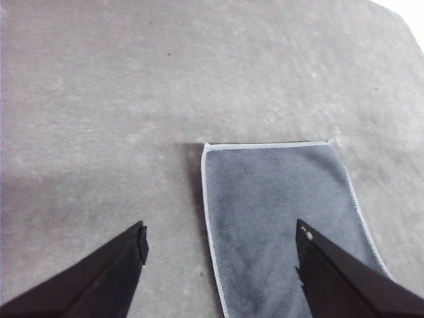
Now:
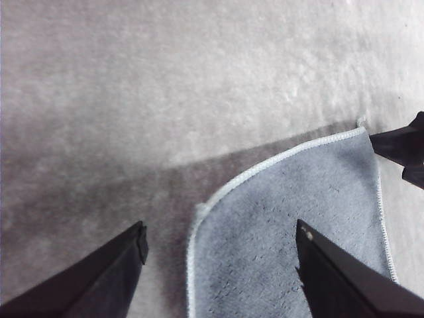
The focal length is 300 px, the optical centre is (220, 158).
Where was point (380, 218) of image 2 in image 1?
[355, 207]
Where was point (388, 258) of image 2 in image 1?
[367, 237]
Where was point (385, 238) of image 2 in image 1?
[362, 222]
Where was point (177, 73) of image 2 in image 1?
[199, 104]
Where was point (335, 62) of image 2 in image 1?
[304, 107]
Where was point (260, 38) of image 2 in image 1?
[246, 92]
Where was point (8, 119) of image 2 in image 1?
[134, 113]
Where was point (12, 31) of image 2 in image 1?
[136, 85]
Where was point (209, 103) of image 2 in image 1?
[216, 118]
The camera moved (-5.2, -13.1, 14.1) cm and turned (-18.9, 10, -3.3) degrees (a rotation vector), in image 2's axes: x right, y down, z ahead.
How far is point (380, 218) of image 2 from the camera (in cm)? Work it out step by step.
Match in image 1: (355, 207)
Lens distortion: small
Without the rotation = (355, 207) rotated by (18.9, -10, 3.3) degrees = (295, 113)
Parallax in y = 113 - 218 = -105 px
Pixels from centre = 113 - 158 = -45 px
Depth = (focal length · move down - pixels from centre · move ahead) / parallax = (300 · (-13.1) - (-45) · 14.1) / (-105) = (-3930 - (-634.5)) / (-105) = -3295.5 / (-105) = 31.4 cm
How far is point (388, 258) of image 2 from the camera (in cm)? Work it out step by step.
Match in image 1: (367, 237)
Lens distortion: small
Without the rotation = (367, 237) rotated by (18.9, -10, 3.3) degrees = (301, 140)
Parallax in y = 140 - 258 = -118 px
Pixels from centre = 140 - 158 = -18 px
Depth = (focal length · move down - pixels from centre · move ahead) / parallax = (300 · (-13.1) - (-18) · 14.1) / (-118) = (-3930 - (-253.8)) / (-118) = -3676.2 / (-118) = 31.2 cm
